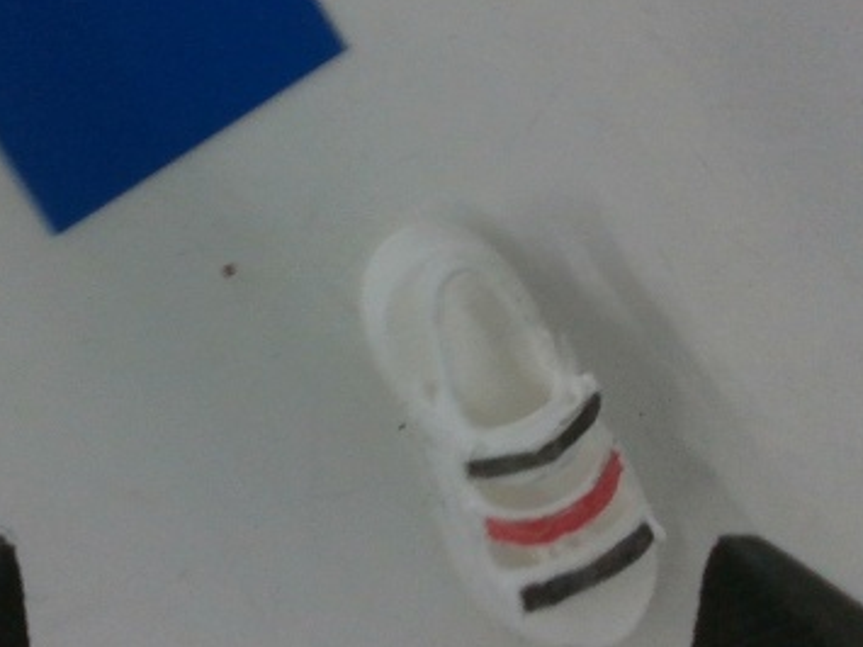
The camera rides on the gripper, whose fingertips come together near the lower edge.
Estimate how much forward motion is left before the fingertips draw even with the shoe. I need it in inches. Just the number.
6.2
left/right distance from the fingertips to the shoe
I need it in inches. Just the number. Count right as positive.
+2.0
